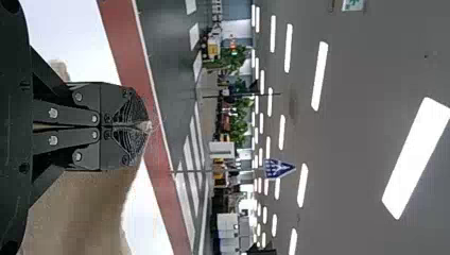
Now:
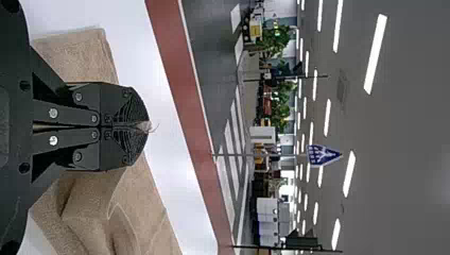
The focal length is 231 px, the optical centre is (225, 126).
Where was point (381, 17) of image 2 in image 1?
[323, 44]
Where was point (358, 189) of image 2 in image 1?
[312, 199]
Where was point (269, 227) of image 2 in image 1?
[229, 244]
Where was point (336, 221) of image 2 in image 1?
[293, 231]
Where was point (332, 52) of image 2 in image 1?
[284, 72]
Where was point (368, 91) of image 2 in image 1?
[316, 109]
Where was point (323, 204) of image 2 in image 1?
[280, 215]
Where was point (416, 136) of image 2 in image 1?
[355, 148]
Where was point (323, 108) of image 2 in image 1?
[277, 124]
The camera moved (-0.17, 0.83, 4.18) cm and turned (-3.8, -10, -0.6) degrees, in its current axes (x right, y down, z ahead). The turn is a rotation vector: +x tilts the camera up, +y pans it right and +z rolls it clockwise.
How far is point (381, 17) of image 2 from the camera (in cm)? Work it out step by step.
Match in image 1: (323, 44)
Lens distortion: small
Without the rotation = (323, 44) rotated by (3.8, 10, 0.6) degrees = (380, 18)
Shift in x = 380 − 381 = -1 px, too small to triangulate
Estimated depth ≈ 341.4 cm
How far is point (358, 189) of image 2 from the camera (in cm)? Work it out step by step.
Match in image 1: (312, 199)
Lens distortion: small
Without the rotation = (312, 199) rotated by (3.8, 10, 0.6) degrees = (359, 189)
Shift in x = 359 − 358 = 1 px, too small to triangulate
Estimated depth ≈ 476.0 cm
